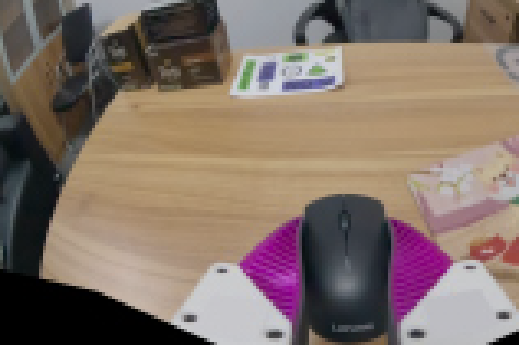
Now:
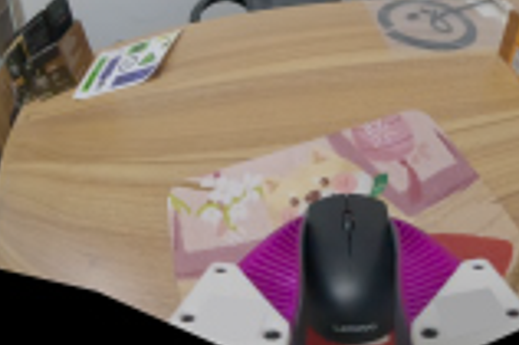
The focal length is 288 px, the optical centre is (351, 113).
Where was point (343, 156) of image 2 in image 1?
[511, 153]
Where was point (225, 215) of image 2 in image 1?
[456, 187]
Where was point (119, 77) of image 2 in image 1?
[288, 82]
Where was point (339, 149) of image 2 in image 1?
[508, 149]
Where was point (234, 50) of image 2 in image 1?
[406, 75]
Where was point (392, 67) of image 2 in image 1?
[518, 99]
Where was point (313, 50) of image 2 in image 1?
[466, 82]
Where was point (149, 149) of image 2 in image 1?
[370, 145]
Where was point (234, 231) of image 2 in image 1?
[466, 196]
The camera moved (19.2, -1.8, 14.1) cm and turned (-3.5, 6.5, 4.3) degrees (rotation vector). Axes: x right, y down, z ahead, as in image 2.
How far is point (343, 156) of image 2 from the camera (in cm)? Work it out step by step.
In image 1: (511, 153)
Lens distortion: too large to triangulate
Depth ~ 24.3 cm
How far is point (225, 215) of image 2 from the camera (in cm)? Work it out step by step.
In image 1: (456, 187)
Lens distortion: too large to triangulate
Depth ~ 19.8 cm
